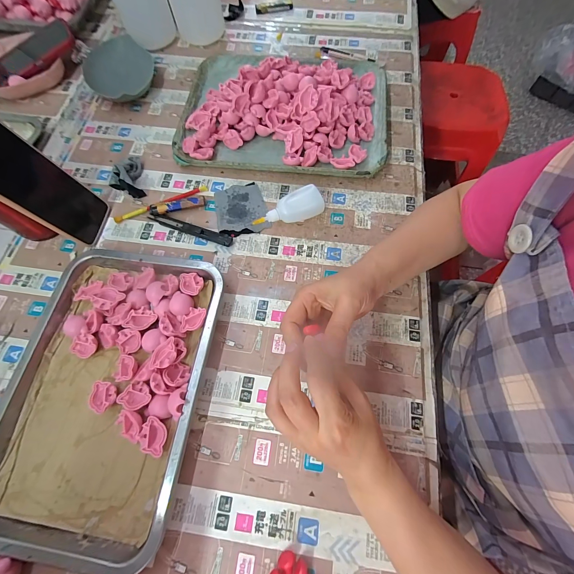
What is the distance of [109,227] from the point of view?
41.4 centimetres

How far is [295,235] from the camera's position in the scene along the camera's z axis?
0.40 meters

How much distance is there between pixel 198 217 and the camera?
16.52 inches

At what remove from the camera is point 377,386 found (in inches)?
12.74

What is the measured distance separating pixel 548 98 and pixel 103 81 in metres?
1.98

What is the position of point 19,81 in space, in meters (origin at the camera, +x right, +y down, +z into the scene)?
(-0.478, -0.367, 0.494)

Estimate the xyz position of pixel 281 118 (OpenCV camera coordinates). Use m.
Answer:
(-0.009, -0.269, 0.439)

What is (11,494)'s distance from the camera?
0.29m

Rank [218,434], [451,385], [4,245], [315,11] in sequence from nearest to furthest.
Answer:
[218,434]
[451,385]
[4,245]
[315,11]

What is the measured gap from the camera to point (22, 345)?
0.36 metres

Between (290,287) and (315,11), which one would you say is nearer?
(290,287)

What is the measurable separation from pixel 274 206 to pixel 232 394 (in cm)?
27.2

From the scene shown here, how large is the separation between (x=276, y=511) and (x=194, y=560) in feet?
0.28

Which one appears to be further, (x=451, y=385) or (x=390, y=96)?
(x=390, y=96)

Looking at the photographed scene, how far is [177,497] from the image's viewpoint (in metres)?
0.29

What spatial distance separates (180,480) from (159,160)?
1.495ft

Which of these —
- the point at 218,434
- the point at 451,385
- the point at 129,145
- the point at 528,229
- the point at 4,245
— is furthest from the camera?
the point at 129,145

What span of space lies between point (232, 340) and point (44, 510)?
0.24m

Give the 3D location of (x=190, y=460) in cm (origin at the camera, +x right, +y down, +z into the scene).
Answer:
(-10.3, 18.6, 30.3)

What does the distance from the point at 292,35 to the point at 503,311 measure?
0.65 metres

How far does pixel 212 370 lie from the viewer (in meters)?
0.34

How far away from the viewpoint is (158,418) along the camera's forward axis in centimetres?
30.4

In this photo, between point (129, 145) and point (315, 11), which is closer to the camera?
point (129, 145)
